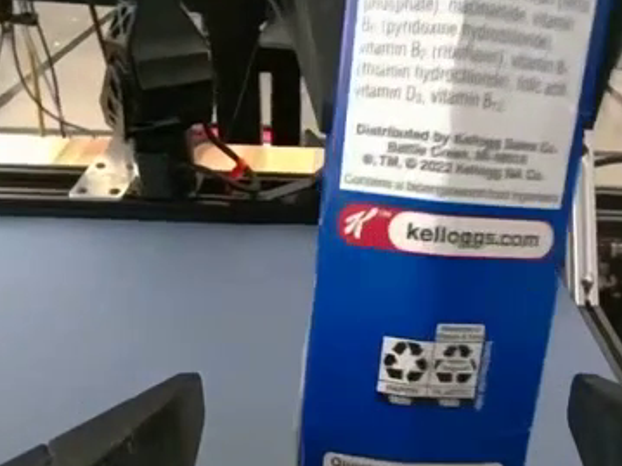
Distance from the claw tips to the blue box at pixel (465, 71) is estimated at 2.4 inches.
